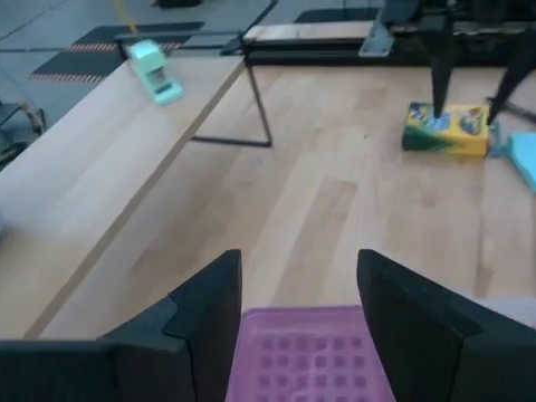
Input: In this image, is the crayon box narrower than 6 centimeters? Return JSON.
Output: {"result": false}
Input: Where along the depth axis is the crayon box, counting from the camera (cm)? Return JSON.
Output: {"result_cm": 45.7}
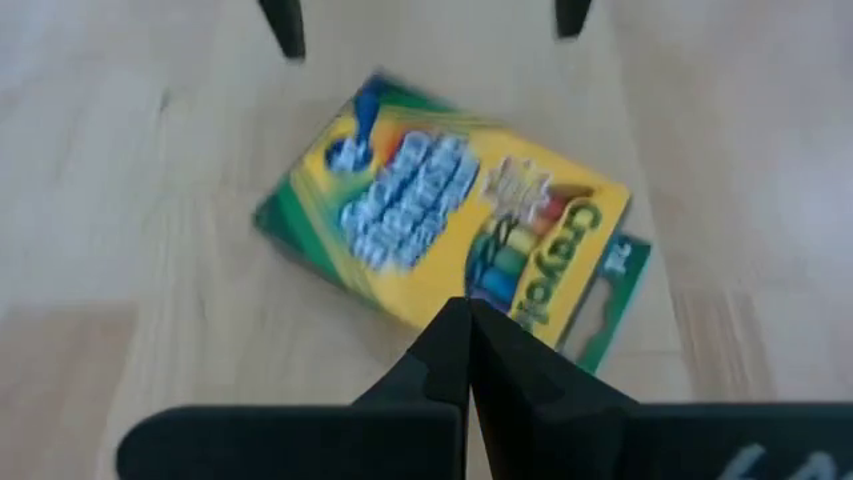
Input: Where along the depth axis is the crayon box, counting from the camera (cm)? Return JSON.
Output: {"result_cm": 13.7}
